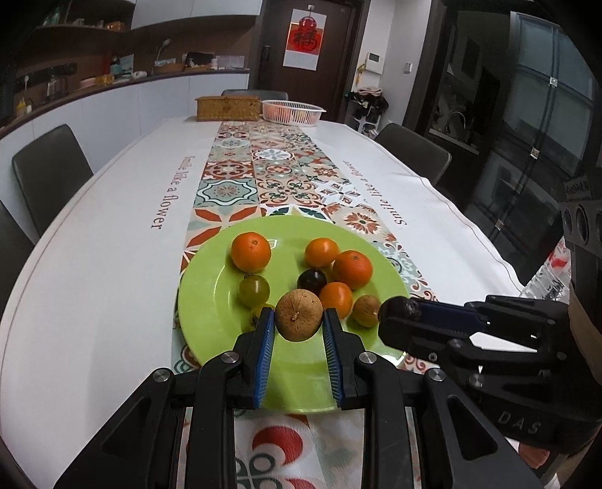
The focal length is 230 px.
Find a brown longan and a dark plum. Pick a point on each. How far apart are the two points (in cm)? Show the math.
Brown longan: pixel (366, 310), depth ≈ 18.8 cm
Dark plum: pixel (311, 280), depth ≈ 20.5 cm
Difference in the image plane ≈ 5.2 cm
Depth difference = 20.5 - 18.8 = 1.7 cm
Distance = √(difference in the image plane² + depth difference²) = √(5.2² + 1.7²) = 5.5 cm
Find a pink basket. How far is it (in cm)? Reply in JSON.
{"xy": [292, 111], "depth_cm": 76.8}
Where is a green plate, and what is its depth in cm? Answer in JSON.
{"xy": [211, 324], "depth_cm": 17.0}
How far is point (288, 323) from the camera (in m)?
0.11
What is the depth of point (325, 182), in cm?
42.4
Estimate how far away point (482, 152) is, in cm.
97.2
